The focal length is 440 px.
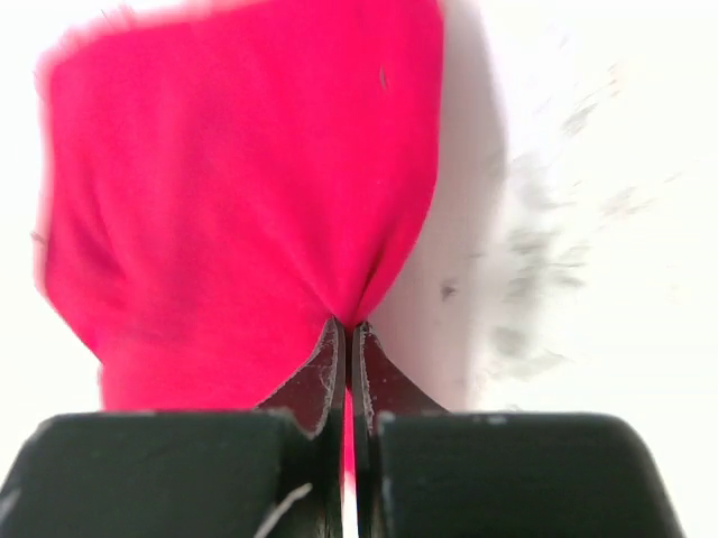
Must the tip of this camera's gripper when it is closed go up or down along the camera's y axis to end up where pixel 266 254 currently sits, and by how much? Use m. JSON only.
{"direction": "up", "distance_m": 0.027}

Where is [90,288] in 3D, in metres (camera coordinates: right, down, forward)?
(-0.140, 0.010, 0.228)

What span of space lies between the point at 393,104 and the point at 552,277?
91 mm

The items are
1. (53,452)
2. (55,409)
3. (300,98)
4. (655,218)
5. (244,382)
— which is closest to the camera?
(53,452)

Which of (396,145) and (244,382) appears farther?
(244,382)

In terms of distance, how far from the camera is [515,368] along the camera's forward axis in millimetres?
180

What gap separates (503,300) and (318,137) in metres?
0.101

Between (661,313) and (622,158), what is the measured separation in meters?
0.058

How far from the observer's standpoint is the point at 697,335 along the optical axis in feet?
0.502

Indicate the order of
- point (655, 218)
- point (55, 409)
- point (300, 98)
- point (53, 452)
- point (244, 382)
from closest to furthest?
point (53, 452) → point (655, 218) → point (300, 98) → point (244, 382) → point (55, 409)

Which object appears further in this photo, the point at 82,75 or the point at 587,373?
the point at 82,75

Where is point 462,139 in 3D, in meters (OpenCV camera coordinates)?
(0.043, -0.053, 0.177)

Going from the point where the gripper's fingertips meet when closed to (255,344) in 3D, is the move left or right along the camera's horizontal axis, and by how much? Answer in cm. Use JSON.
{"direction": "left", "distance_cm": 4.5}

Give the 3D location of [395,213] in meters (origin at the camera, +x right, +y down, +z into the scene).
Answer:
(0.014, -0.021, 0.165)

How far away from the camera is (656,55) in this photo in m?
0.147

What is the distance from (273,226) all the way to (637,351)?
0.151 m

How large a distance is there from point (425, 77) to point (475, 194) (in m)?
0.049

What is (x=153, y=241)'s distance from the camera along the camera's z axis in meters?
0.212

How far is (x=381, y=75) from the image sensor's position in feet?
0.547

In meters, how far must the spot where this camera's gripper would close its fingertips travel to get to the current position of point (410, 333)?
0.056

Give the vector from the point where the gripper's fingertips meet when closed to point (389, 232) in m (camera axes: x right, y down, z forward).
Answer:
(0.014, -0.035, 0.016)

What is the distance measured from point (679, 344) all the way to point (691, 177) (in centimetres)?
5.9

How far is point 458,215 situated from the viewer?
7.17 inches

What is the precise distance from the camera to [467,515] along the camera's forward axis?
2.9 centimetres

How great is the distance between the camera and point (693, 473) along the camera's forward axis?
0.159 meters

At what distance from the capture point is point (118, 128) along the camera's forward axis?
0.215 metres

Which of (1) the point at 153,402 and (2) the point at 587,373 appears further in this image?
(1) the point at 153,402
